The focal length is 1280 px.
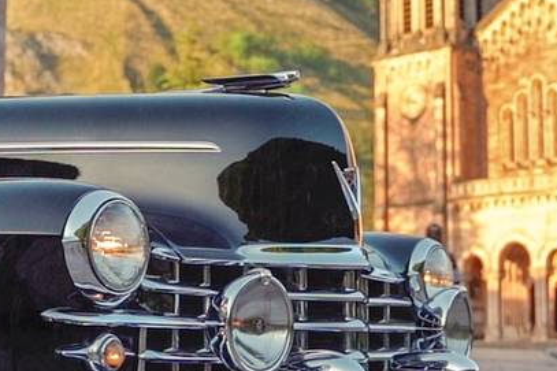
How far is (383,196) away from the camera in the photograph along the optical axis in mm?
57320

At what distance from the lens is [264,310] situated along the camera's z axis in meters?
3.81

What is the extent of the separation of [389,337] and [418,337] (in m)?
0.31

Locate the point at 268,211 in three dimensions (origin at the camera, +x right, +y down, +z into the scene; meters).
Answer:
(-0.03, 0.08, 4.15)

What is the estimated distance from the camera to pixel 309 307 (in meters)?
4.05

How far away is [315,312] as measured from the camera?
4064 millimetres

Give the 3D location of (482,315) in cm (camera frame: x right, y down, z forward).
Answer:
(856, 546, 5380)

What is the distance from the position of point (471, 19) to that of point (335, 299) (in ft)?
180

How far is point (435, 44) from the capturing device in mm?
56515

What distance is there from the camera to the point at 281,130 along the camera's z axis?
4.36 meters

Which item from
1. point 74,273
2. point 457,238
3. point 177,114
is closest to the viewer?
point 74,273

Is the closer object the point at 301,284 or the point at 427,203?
the point at 301,284

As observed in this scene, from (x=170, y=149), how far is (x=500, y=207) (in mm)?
49778

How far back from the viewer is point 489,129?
5677 centimetres

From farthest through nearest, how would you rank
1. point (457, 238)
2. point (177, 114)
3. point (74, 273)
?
point (457, 238) → point (177, 114) → point (74, 273)

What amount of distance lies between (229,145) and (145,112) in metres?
0.30

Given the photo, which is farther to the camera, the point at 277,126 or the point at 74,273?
the point at 277,126

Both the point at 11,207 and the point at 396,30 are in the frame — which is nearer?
the point at 11,207

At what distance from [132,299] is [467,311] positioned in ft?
6.46

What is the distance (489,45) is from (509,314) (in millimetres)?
12120

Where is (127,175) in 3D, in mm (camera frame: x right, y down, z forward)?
(-475, -32, 4125)

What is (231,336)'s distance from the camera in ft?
12.2

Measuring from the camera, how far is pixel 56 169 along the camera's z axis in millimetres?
4109
